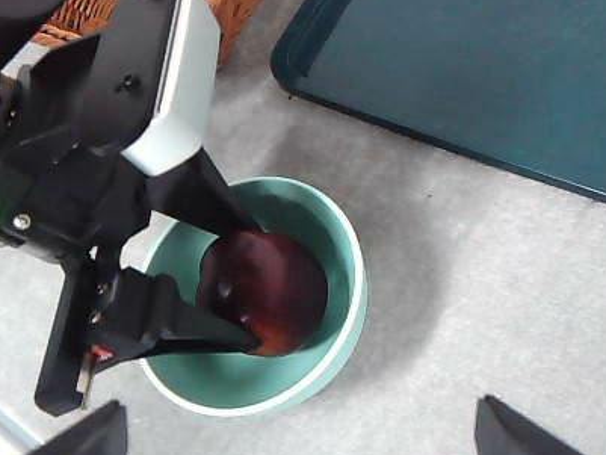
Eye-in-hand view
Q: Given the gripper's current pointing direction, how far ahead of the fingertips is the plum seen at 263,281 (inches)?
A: 6.7 inches
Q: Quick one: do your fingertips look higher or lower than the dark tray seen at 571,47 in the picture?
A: Lower
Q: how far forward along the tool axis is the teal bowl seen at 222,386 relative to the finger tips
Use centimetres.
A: 18.0 centimetres
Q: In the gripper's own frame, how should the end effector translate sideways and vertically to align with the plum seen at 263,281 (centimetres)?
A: Left by 1.7 centimetres; down by 4.7 centimetres
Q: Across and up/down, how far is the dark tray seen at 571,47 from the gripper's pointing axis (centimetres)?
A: Right by 14.4 centimetres; up by 4.4 centimetres
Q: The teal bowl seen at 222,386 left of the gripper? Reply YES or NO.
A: YES
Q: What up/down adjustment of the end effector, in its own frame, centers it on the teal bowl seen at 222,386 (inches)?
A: Down by 4.1 inches
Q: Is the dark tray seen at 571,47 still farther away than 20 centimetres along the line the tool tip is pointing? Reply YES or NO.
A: YES
